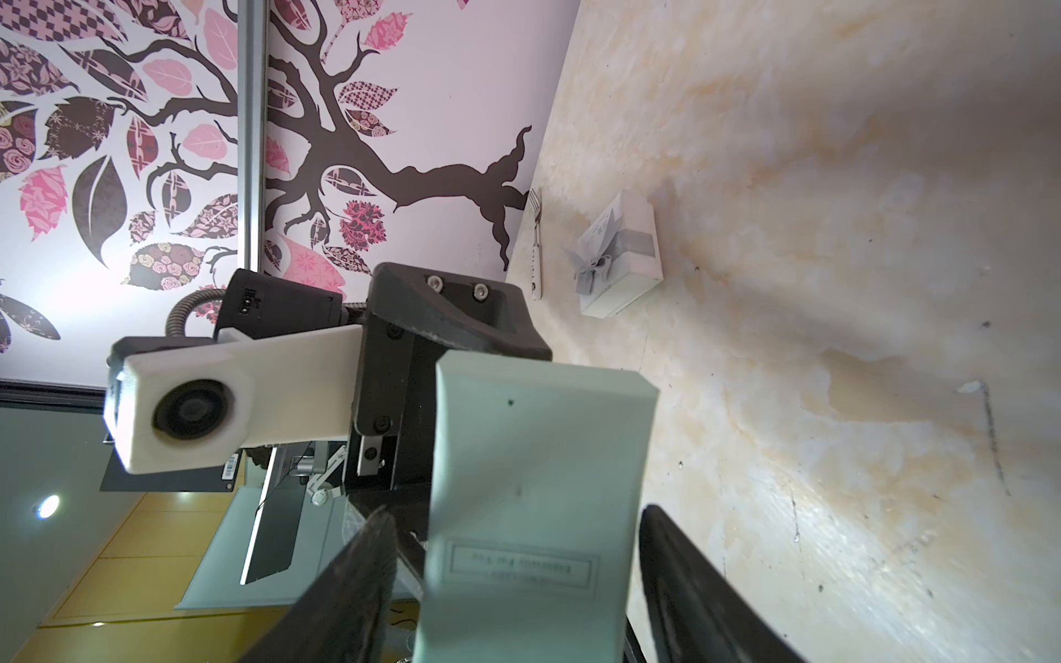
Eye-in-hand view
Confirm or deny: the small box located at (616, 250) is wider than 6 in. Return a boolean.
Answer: False
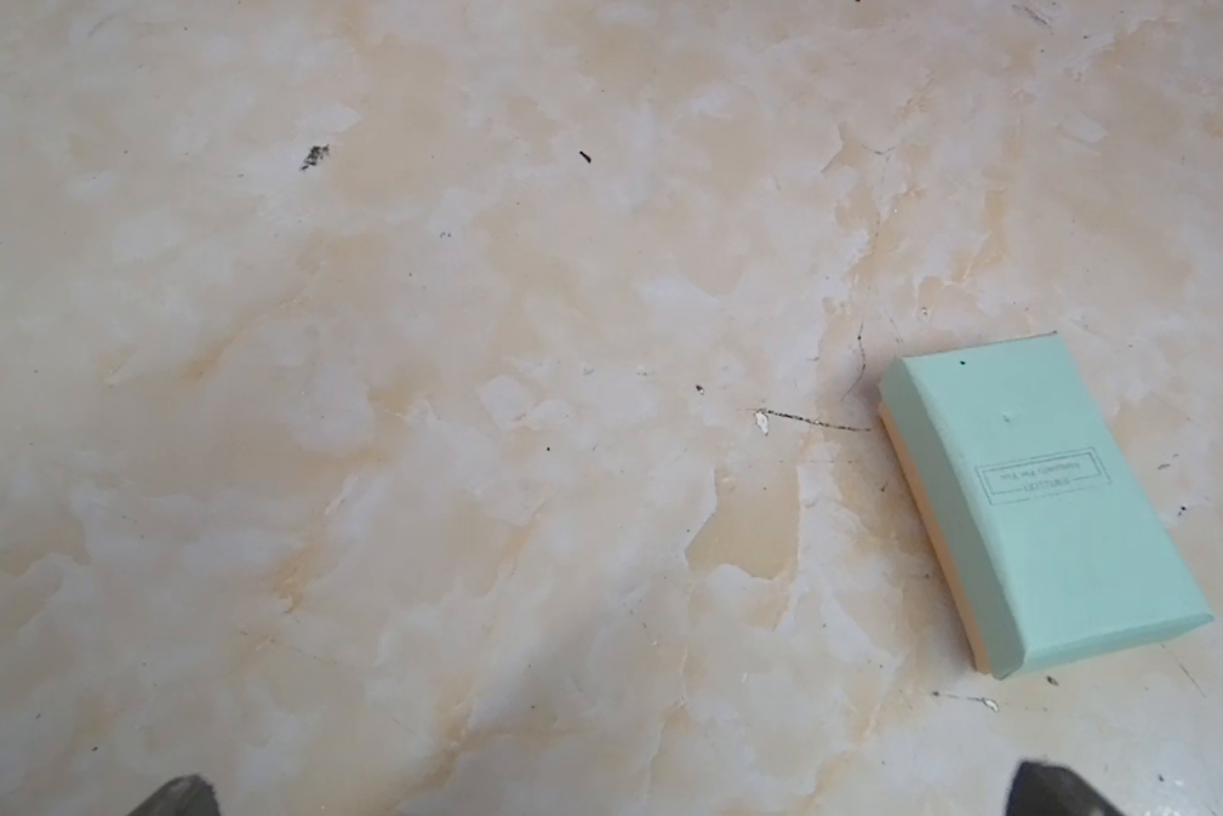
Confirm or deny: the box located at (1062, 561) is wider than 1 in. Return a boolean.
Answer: True
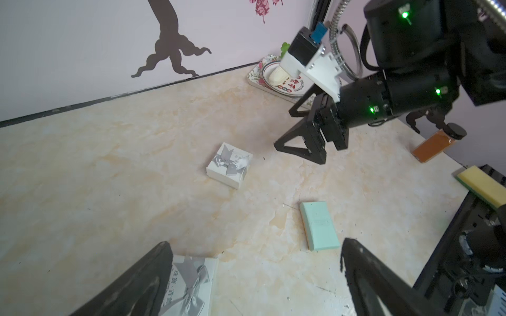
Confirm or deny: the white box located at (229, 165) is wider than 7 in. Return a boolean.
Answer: False
